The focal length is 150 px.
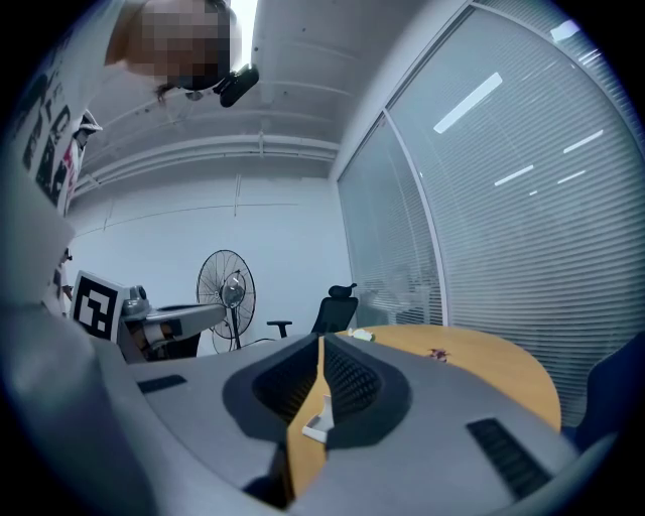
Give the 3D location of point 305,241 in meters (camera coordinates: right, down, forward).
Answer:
(-0.246, -0.222, 1.897)

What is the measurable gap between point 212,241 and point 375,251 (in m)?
1.883

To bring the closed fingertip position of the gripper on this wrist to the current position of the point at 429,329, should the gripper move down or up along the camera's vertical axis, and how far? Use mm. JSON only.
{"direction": "down", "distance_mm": 335}

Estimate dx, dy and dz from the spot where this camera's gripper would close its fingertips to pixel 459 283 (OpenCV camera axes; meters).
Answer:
(0.711, 0.077, 0.537)

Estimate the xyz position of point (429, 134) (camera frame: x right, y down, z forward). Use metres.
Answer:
(0.636, -0.759, 0.660)

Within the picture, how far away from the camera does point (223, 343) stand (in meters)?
1.426

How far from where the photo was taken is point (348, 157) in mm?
1573

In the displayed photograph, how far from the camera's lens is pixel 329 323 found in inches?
54.98

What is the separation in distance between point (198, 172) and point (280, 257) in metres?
1.882

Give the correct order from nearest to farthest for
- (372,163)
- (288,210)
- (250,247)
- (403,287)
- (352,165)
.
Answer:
(403,287) → (372,163) → (352,165) → (250,247) → (288,210)

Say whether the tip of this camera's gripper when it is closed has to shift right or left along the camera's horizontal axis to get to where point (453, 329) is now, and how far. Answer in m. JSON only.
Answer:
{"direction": "right", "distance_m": 0.675}

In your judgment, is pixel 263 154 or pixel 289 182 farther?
pixel 289 182

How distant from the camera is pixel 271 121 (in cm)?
182.3

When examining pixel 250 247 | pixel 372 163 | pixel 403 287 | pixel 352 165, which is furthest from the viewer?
pixel 250 247

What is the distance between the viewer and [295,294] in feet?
5.711

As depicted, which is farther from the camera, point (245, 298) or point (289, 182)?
point (289, 182)

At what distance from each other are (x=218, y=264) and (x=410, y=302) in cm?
161.4

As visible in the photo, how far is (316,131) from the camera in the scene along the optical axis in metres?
2.102

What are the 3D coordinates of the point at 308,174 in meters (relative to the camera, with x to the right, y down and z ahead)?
(-0.252, -1.290, 2.147)

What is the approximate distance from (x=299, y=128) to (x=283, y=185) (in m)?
1.114

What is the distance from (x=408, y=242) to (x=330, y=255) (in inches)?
42.56

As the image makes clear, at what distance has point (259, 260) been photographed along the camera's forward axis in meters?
1.726

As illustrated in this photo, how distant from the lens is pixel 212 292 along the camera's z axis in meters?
1.157

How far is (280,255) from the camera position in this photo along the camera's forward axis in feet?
5.884

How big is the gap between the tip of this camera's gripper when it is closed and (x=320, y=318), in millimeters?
1540

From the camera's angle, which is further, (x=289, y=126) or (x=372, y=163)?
(x=289, y=126)

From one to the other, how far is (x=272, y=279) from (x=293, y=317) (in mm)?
511
